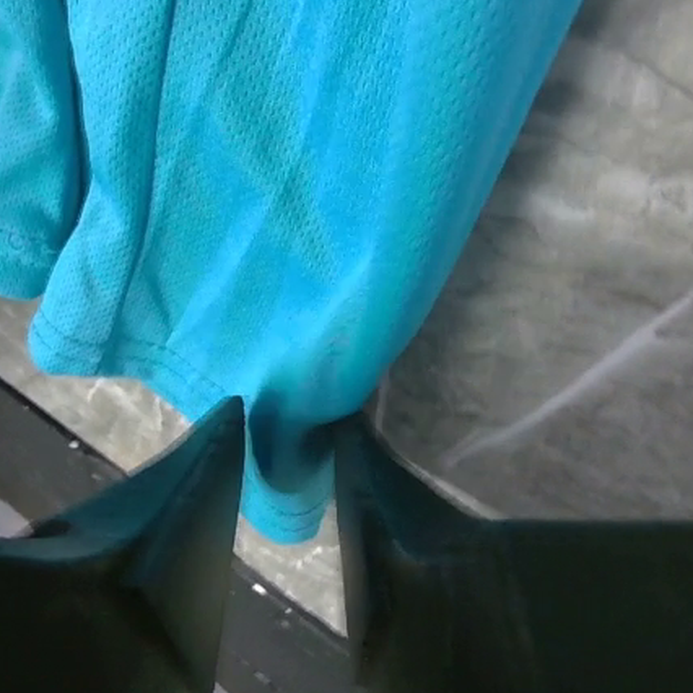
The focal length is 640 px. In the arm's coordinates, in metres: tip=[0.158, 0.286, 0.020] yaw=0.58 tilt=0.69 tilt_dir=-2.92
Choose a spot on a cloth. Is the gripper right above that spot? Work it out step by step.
Cloth: at (295, 121)
Spot straight below the gripper: (287, 412)
Offset right in the picture ~ 0.000 m
Offset up in the picture ~ 0.068 m
Picture right, in the arm's axes = (cos(yaw), sin(yaw)) = (cos(0.58), sin(0.58)) = (0.836, 0.548)
Picture up, in the arm's axes = (-sin(yaw), cos(yaw)) = (-0.548, 0.836)
Move = offset right * picture right + offset up * picture up = 0.000 * (0.836, 0.548) + 0.068 * (-0.548, 0.836) = (-0.037, 0.057) m
New position = tip + move = (0.158, 0.286) + (-0.037, 0.057) = (0.121, 0.343) m
Length of the move = sqrt((-0.037)**2 + 0.057**2) = 0.068 m
Lined up (within 0.02 m)? 0.068 >= 0.02, so no
